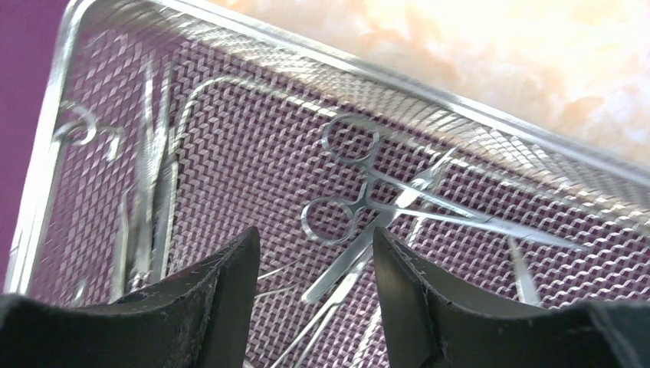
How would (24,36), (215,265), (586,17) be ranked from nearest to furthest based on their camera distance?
1. (215,265)
2. (586,17)
3. (24,36)

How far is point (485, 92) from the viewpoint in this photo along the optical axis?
0.184 m

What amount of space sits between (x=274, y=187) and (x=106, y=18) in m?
0.114

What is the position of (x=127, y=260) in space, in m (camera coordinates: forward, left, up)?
(0.213, 0.128, -0.048)

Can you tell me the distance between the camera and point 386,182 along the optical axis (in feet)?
0.629

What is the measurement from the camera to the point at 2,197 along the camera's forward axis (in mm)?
227

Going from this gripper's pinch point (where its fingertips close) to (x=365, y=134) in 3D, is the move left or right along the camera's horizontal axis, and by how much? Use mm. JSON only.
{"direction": "right", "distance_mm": 27}

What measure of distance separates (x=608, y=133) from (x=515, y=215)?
0.066 metres

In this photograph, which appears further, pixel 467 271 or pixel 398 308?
pixel 467 271

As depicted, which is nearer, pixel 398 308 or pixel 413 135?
pixel 398 308

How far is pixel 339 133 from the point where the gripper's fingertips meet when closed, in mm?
68

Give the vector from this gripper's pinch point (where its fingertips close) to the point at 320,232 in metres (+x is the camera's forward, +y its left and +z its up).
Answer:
(0.052, -0.001, -0.008)

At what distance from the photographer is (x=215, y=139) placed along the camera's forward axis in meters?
0.201

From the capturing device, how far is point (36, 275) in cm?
15.7

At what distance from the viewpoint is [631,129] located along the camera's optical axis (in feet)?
0.583

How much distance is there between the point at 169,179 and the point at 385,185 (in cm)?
13.2

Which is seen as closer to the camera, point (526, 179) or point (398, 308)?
point (398, 308)

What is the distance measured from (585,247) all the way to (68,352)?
0.756 ft

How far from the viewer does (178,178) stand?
0.207 m

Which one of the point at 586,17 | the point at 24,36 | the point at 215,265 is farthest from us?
the point at 24,36

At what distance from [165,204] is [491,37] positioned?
0.703 ft

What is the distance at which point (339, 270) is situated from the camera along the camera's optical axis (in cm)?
20.0

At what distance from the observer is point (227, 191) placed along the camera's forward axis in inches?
8.03

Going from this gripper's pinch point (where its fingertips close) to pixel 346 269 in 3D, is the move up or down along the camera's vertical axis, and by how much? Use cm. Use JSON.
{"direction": "down", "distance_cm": 3.0}

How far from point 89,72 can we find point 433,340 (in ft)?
0.561

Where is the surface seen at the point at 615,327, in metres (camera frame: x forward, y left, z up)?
(0.032, -0.028, -0.014)

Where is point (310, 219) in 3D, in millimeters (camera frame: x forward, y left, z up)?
(200, 9, -20)
